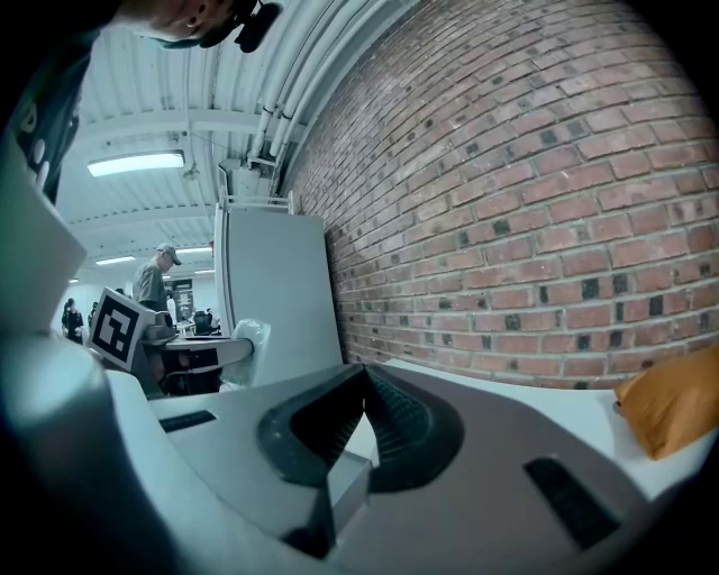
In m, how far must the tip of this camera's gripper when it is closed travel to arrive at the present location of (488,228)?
0.45

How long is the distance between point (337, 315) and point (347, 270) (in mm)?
306

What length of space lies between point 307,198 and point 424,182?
1.08 m

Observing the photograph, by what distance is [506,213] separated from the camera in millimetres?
321

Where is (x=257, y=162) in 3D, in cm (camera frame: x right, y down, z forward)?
(-112.5, -128.1, 140.7)

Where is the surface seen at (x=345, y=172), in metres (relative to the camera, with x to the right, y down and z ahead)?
(-0.098, -0.594, 0.818)

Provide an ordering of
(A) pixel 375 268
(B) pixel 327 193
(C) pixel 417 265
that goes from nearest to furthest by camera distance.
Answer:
1. (C) pixel 417 265
2. (A) pixel 375 268
3. (B) pixel 327 193

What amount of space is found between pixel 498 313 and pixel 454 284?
5.64 inches

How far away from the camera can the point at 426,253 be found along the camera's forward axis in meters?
0.52

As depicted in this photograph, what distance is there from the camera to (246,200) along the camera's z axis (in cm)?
130.7

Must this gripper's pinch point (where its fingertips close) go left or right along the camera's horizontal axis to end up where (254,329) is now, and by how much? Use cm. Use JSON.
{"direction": "left", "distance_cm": 12.7}

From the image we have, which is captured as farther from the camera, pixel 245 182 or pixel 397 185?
pixel 245 182

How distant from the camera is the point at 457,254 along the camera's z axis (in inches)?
17.22

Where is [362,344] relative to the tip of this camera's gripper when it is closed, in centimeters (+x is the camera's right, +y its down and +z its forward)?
(0.0, 26.6, 74.2)

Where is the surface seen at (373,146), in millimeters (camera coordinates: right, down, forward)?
(43, -602, 632)

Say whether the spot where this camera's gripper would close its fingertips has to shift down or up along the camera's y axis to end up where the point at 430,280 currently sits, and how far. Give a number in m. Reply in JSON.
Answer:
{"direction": "up", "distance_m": 0.061}

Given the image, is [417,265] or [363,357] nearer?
[417,265]

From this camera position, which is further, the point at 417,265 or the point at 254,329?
the point at 417,265

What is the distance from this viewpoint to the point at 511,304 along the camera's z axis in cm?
33.5

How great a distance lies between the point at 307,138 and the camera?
4.084 feet

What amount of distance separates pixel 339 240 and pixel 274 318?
52.0cm

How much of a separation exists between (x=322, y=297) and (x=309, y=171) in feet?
3.50

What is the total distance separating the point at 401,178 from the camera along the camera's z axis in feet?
1.80

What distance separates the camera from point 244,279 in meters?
0.64

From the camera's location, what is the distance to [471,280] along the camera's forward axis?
414 millimetres

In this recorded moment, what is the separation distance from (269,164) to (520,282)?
7.107ft

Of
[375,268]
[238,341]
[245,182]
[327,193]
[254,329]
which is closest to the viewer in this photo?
[238,341]
